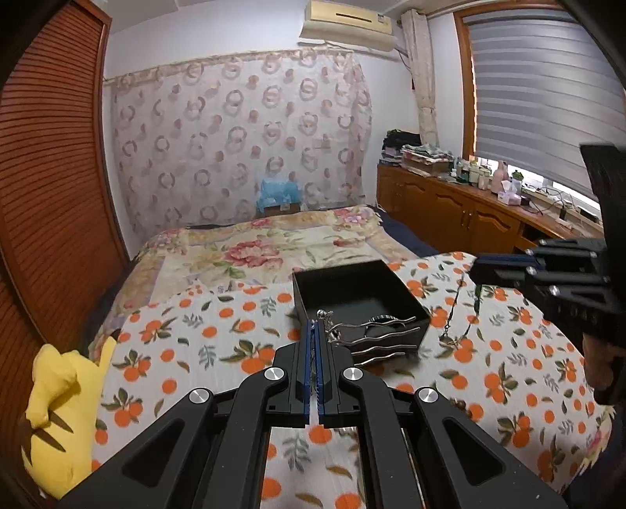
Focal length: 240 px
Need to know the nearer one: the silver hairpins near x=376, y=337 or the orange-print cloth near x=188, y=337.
The silver hairpins.
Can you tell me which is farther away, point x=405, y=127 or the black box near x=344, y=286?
Point x=405, y=127.
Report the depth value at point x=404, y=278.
~38.7 centimetres.
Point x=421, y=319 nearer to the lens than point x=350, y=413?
No.
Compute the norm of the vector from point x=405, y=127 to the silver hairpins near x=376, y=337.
~245.3 centimetres.
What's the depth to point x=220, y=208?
~194.7 centimetres.
